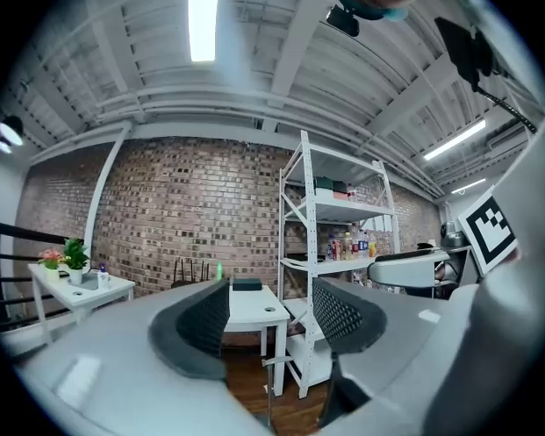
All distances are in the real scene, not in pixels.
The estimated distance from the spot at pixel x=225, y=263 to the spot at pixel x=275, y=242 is 0.51m.
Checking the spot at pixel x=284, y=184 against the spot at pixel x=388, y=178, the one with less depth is the spot at pixel x=284, y=184.
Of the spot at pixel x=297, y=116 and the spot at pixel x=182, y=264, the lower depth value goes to the spot at pixel x=182, y=264.
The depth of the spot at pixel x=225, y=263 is 1.16m.
